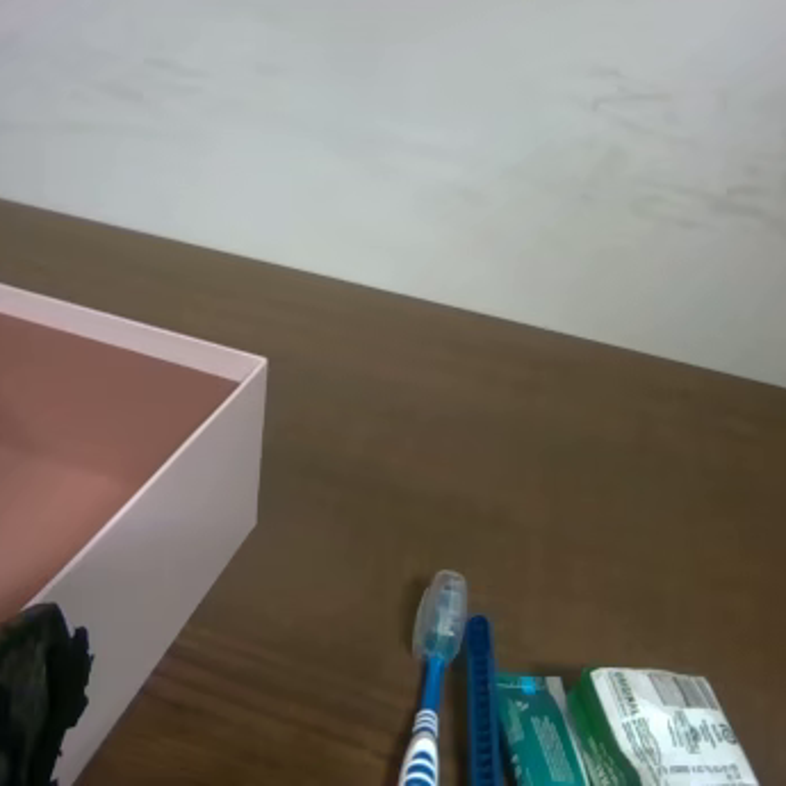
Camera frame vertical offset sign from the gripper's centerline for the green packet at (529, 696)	Down.
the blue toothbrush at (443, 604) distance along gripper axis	171 mm.
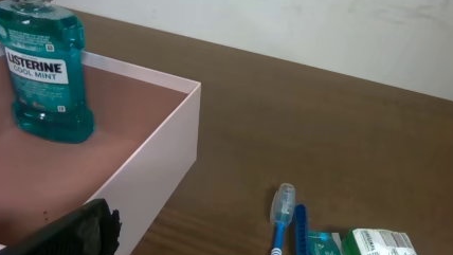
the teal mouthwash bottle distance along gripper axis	207 mm.
